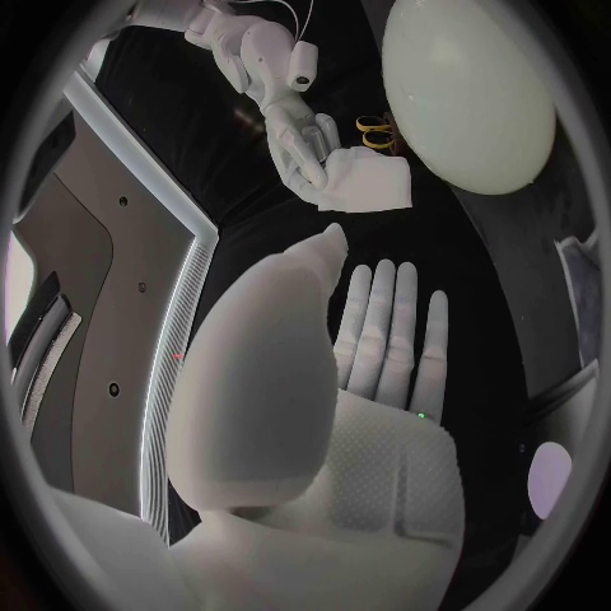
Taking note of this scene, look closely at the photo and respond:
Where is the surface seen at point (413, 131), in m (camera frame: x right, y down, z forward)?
(0.084, -0.112, 0.096)

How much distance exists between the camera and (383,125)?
0.956 feet

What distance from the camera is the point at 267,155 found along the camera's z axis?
94.7 centimetres

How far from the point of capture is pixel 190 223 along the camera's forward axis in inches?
47.05

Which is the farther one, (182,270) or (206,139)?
(182,270)

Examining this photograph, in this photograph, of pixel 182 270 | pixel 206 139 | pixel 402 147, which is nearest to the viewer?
pixel 402 147

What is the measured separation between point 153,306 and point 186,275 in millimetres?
337

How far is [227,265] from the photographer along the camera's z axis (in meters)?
1.194

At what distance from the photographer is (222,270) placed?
1.212m

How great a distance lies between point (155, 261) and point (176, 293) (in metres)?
0.248

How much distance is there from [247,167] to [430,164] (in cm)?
124.3

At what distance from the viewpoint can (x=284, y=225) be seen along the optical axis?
100.1cm

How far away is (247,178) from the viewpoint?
108.3 centimetres

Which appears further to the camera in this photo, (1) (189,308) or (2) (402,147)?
(1) (189,308)

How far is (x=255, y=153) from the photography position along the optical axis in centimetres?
93.8

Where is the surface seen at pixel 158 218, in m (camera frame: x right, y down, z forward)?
(-1.117, -0.528, 0.945)

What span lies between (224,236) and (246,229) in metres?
0.324
